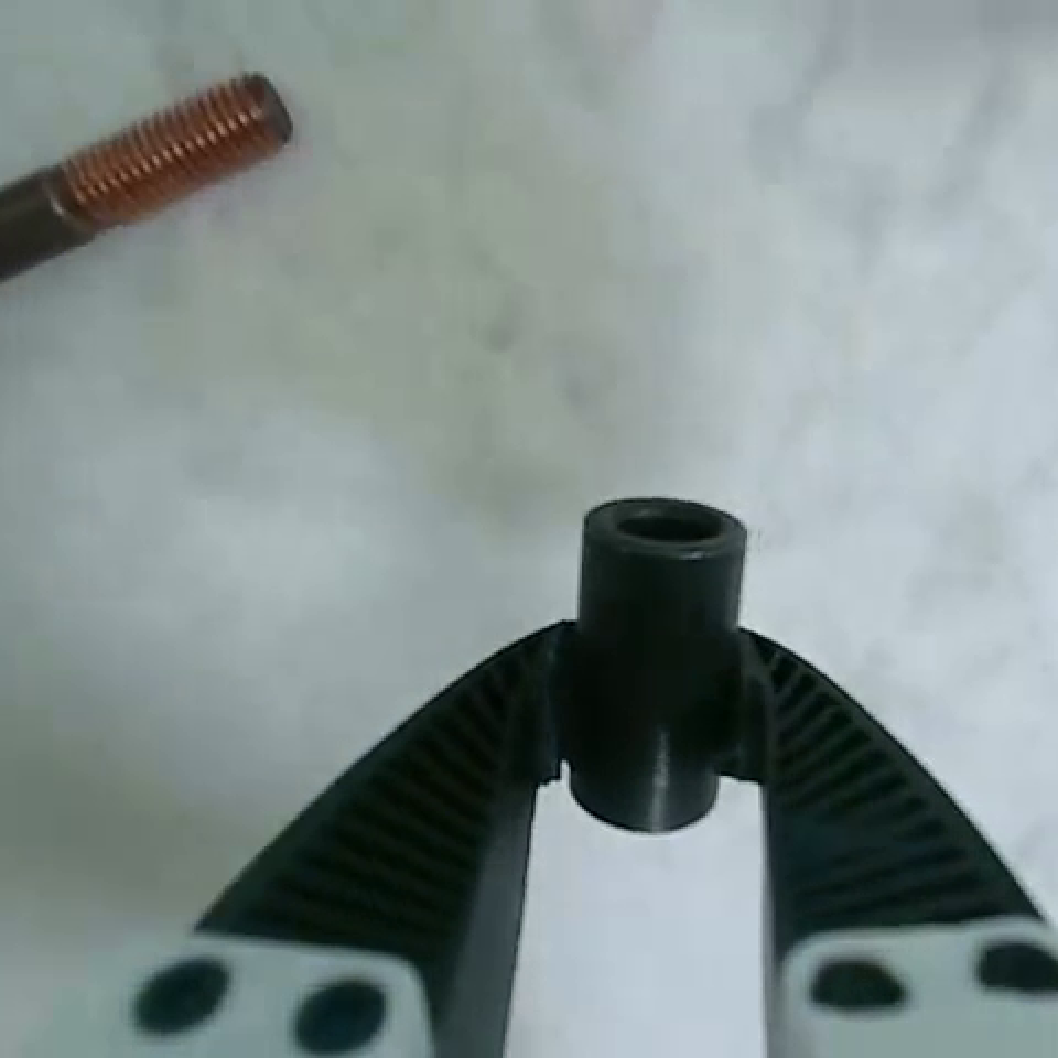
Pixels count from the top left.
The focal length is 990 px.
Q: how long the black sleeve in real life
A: approximately 4cm
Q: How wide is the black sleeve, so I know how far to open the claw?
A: approximately 2cm
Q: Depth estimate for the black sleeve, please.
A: approximately 11cm
